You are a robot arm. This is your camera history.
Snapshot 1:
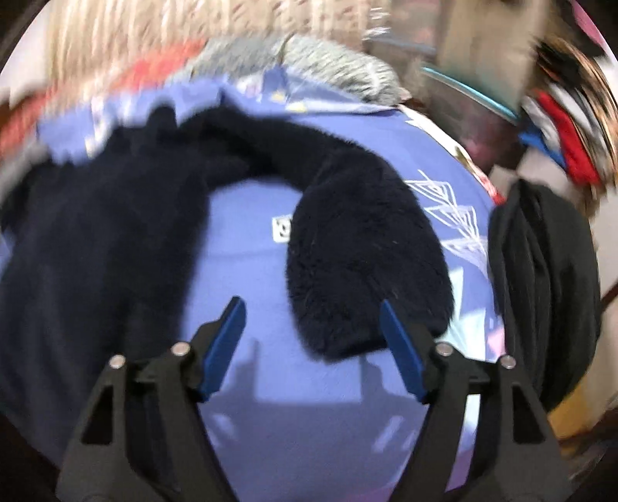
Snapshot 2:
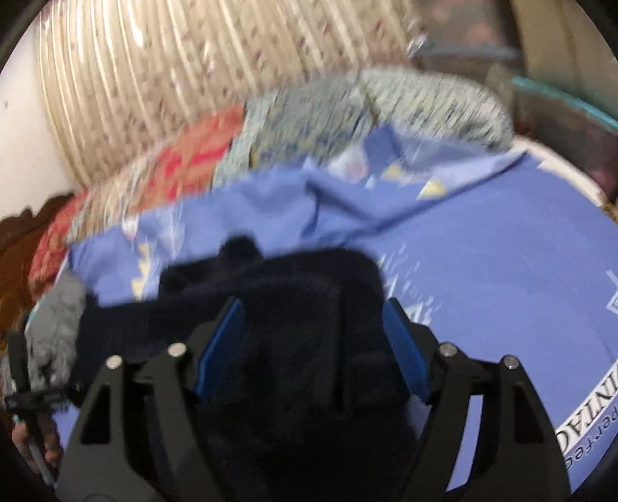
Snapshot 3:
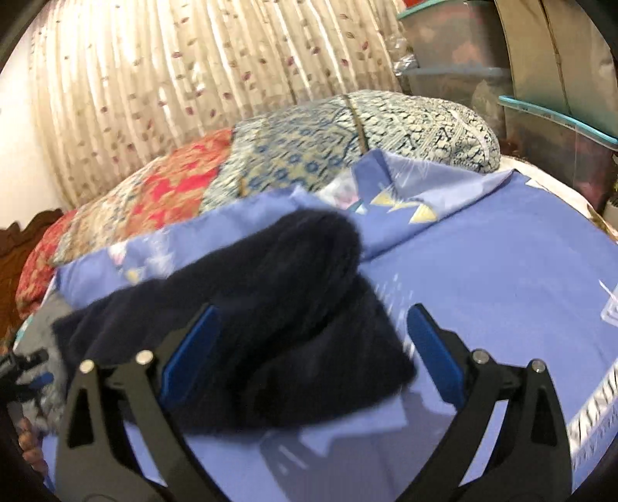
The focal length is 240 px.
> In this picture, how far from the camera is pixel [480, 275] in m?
about 0.230 metres
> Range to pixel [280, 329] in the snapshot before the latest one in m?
about 0.160 metres
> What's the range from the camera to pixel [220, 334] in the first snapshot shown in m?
about 0.083 metres
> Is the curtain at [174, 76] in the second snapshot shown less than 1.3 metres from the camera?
yes
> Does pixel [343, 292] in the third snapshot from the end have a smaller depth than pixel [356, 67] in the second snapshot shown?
yes
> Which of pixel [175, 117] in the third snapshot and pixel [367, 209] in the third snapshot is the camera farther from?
pixel [175, 117] in the third snapshot
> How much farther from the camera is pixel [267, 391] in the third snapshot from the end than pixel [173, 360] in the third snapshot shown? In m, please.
0.068 metres
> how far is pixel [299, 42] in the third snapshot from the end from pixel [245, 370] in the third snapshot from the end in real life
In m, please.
about 0.735 metres
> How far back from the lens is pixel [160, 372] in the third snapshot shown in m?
about 0.056 metres
